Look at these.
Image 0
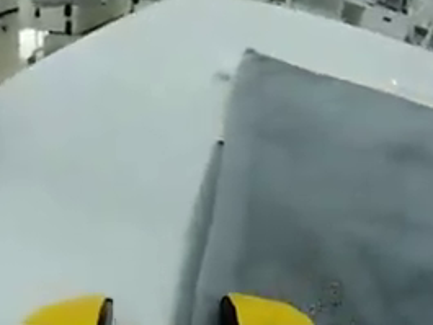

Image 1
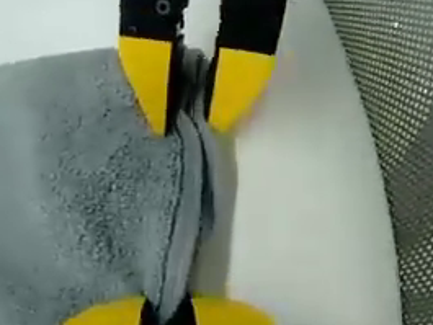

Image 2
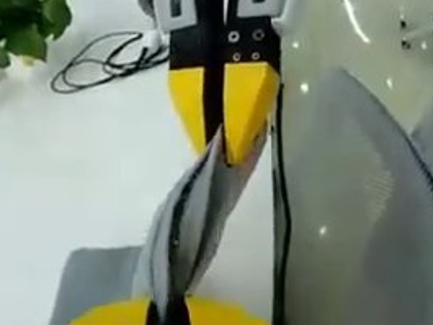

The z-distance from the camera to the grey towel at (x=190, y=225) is 13.6 centimetres.
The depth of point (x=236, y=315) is 9.5 centimetres.
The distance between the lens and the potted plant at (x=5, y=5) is 57.6 centimetres.
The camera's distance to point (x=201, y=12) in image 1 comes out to 19.3 centimetres.
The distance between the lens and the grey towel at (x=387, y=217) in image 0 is 20.1 centimetres.
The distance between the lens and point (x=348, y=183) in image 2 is 33.0 centimetres.
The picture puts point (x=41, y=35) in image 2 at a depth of 63.8 centimetres.
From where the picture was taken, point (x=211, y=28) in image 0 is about 54.7 centimetres away.
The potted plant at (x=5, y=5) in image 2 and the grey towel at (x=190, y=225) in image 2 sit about 70.9 centimetres from each other.
